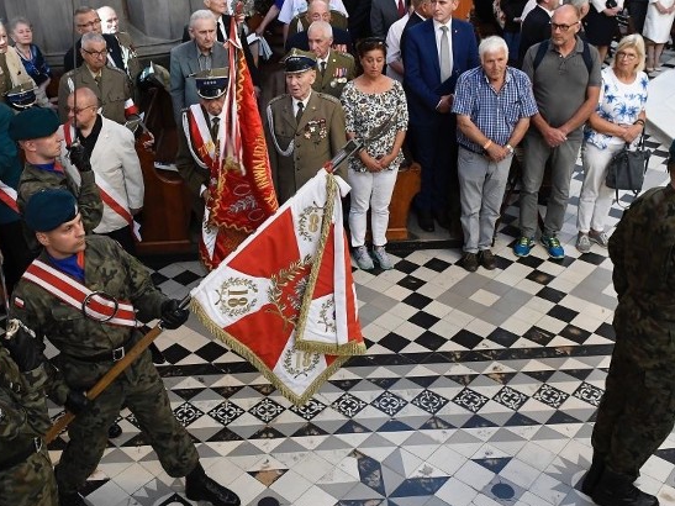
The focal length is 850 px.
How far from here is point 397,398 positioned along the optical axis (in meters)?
5.20

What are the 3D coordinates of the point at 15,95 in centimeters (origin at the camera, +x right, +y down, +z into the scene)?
(-224, -109, 575)

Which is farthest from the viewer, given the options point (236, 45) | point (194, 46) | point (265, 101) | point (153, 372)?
point (265, 101)

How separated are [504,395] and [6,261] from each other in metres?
3.59

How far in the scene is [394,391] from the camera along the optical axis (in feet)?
17.2

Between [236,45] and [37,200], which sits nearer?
[37,200]

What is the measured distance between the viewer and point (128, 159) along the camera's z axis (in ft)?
19.0

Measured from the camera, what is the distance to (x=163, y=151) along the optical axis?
685cm

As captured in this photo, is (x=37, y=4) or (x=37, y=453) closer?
(x=37, y=453)

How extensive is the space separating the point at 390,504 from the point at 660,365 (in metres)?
1.52

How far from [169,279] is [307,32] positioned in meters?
2.21

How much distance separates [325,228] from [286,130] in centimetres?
164

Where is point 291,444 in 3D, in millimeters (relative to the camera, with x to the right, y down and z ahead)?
(-262, 1090, 4836)

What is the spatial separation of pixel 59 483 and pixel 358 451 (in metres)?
1.61

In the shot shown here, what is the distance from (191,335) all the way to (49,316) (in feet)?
7.37

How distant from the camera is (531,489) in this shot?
4.52 m

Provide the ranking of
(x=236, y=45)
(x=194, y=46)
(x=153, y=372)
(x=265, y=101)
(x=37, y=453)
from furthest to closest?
(x=265, y=101) → (x=194, y=46) → (x=236, y=45) → (x=153, y=372) → (x=37, y=453)

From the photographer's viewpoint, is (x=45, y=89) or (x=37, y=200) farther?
(x=45, y=89)

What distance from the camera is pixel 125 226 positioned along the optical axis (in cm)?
608

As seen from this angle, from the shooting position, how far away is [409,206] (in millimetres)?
6898

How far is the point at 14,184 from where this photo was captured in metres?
5.67

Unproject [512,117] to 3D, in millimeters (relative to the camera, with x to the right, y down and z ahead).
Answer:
(1253, -970, 6114)

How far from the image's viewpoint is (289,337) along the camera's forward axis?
4.44 metres
